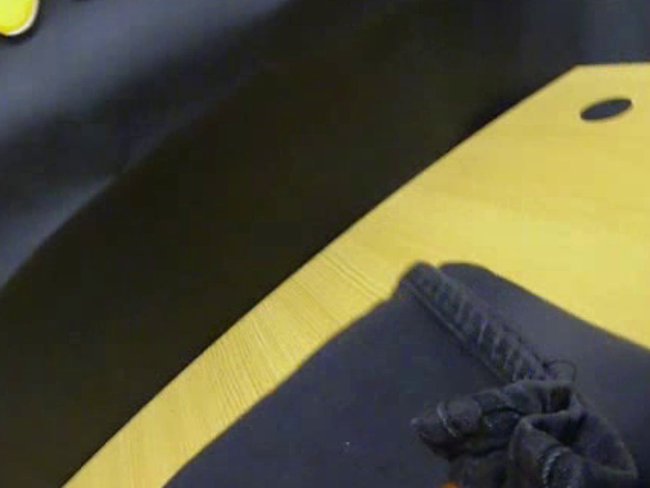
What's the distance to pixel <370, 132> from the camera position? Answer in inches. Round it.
around 15 inches
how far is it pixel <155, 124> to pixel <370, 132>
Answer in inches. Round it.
around 7 inches
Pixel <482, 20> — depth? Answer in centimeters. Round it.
around 40 centimeters
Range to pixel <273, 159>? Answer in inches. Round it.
around 14 inches
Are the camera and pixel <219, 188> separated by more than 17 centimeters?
yep
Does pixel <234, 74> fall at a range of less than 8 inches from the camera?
nope
